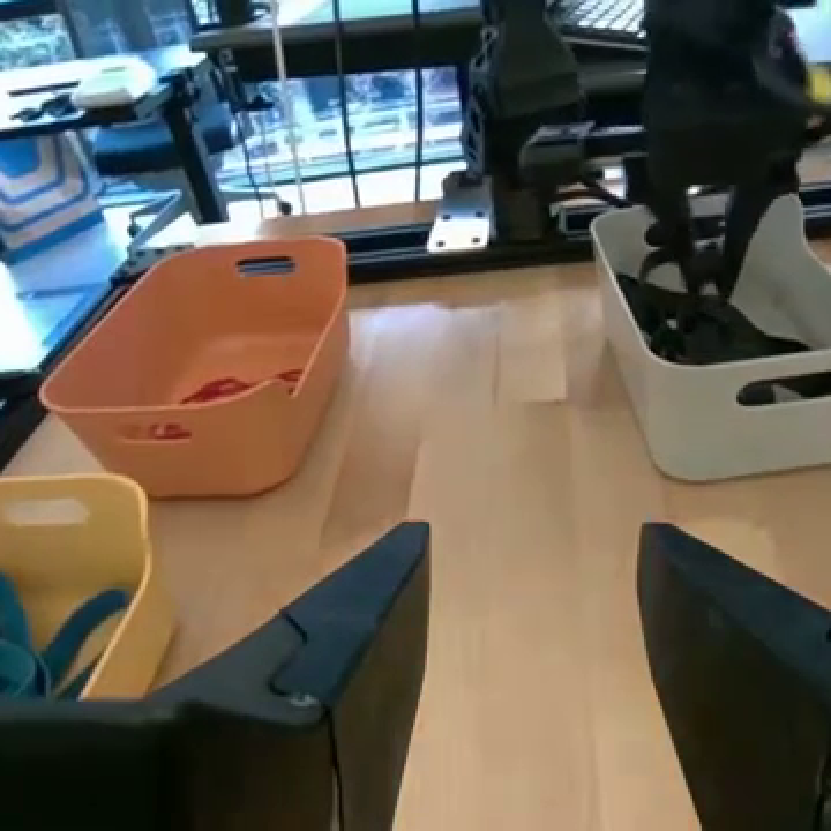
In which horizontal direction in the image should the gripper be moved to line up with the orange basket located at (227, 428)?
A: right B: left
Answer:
B
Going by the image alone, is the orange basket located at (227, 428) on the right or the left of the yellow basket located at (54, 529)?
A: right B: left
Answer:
A
